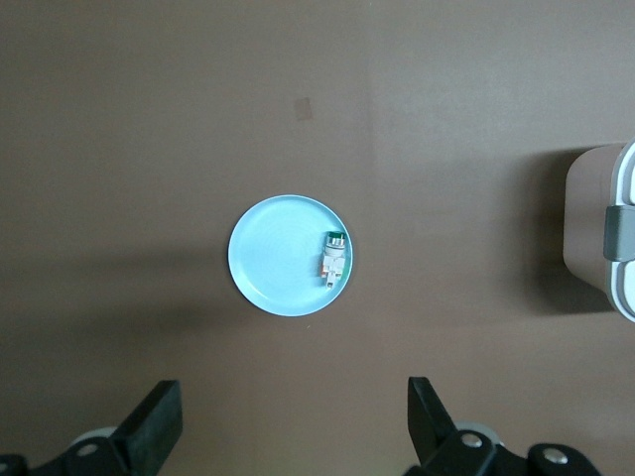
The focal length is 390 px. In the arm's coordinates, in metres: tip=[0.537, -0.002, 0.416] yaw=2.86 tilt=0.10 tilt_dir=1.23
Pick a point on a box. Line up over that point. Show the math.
Box: pixel (605, 233)
Spot straight below the gripper: (315, 230)
Offset right in the image ≈ 0.339 m
Offset up in the image ≈ 0.014 m
Image right, in the arm's axes = (cos(yaw), sin(yaw)) = (cos(2.86), sin(2.86)) = (-0.961, 0.278)
Image up, in the arm's axes = (-sin(yaw), cos(yaw)) = (-0.278, -0.961)
Move = offset right · image right + offset up · image up = 0.339 · (-0.961, 0.278) + 0.014 · (-0.278, -0.961) = (-0.330, 0.081) m
New position = tip + move = (0.537, -0.002) + (-0.330, 0.081) = (0.207, 0.079) m
Length of the move = √((-0.330)² + 0.081²) = 0.340 m
Already lined up (within 0.02 m)? 0.340 ≥ 0.02, so no
